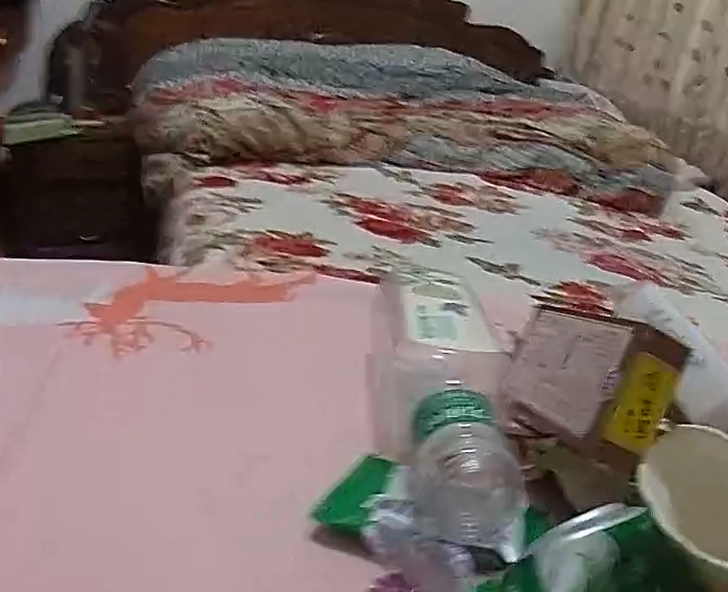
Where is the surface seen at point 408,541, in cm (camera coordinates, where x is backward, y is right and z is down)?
(-22.9, 1.6, 9.1)

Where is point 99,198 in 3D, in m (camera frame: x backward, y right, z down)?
(-1.719, -0.734, -0.307)

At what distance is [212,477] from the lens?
0.28 metres

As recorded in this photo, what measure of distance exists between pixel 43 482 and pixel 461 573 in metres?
0.18

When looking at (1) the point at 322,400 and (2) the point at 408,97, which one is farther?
(2) the point at 408,97

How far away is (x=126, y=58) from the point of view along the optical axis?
2012 mm

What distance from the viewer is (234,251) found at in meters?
0.79

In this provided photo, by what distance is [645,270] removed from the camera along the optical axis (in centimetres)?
105.9

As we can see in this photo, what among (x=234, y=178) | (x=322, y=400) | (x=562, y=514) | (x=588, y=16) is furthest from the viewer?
(x=588, y=16)

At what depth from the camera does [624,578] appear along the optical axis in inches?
7.58

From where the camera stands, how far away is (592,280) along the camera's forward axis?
0.94 m

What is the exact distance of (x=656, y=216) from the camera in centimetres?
156.3

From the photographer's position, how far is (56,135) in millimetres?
1649

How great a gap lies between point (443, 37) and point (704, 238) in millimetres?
1324

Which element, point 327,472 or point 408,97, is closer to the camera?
point 327,472

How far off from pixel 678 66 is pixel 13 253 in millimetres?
2105

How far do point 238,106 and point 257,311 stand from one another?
3.347 ft

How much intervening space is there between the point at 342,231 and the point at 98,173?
1063 mm

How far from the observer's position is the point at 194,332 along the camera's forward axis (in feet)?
1.37

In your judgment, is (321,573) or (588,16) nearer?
(321,573)

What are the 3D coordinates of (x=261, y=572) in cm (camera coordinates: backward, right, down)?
(-22.5, -4.0, 10.1)

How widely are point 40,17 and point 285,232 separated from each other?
5.501ft

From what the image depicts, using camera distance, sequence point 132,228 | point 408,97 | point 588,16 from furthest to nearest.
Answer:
point 588,16, point 408,97, point 132,228
